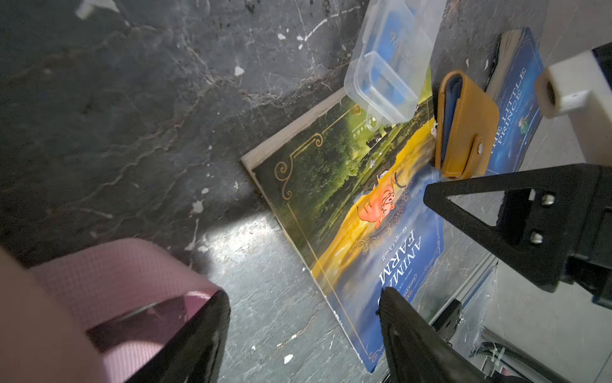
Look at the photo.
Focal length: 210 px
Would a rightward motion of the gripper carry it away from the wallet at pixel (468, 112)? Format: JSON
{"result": false}
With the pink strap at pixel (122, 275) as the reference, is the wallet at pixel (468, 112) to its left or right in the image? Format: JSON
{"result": "right"}
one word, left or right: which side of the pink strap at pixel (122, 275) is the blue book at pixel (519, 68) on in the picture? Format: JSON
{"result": "right"}
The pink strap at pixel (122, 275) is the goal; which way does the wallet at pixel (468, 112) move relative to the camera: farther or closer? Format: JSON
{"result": "closer"}
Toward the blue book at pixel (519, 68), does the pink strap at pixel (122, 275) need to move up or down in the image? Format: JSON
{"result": "up"}
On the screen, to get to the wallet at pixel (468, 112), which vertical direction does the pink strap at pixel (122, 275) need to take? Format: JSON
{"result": "up"}
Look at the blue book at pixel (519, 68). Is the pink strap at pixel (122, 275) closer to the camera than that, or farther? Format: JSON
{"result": "closer"}
